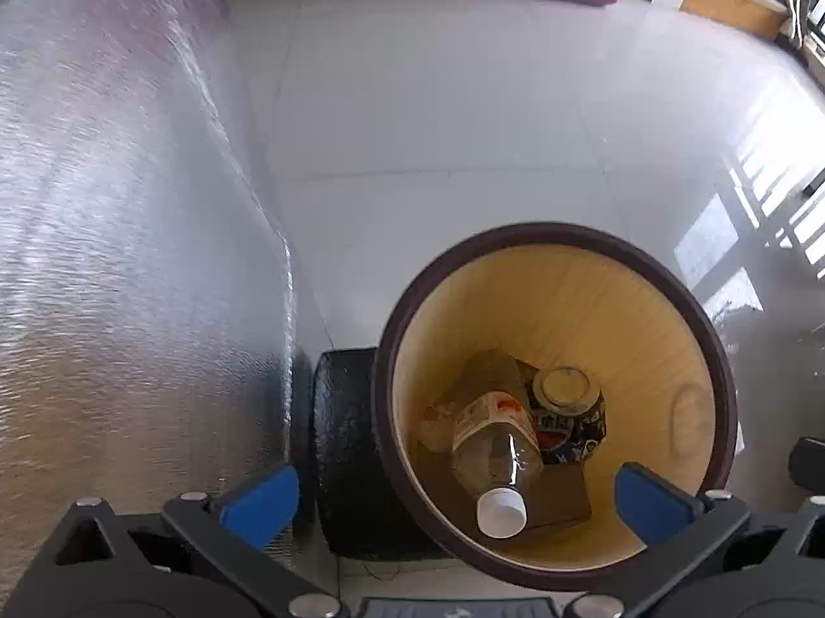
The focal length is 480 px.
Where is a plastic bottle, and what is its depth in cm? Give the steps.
Pixel: (500, 446)
Edge pixels: (451, 454), (535, 436)
Size in pixels = sqrt((535 - 451)^2 + (454 - 436)^2) = 86 px
True size: about 6.6 cm
Depth = focal length * true size / size in pixels = 480 * 6.6 / 86 = 36.8 cm
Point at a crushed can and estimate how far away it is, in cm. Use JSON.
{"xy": [571, 410], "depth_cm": 45.3}
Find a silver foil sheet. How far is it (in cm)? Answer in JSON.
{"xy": [103, 272], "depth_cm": 17.2}
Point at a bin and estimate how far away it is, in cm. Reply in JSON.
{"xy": [685, 300], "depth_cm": 32.9}
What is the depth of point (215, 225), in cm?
29.8
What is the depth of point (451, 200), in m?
0.95
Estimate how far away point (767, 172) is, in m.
1.16
